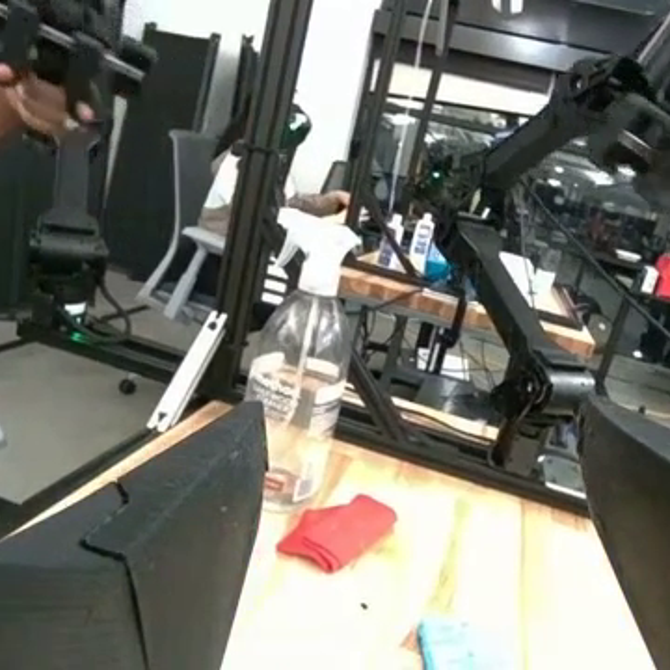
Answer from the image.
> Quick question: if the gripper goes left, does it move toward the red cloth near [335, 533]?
yes
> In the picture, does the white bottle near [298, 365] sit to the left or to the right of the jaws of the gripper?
left
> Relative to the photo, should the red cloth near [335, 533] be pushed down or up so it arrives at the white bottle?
up
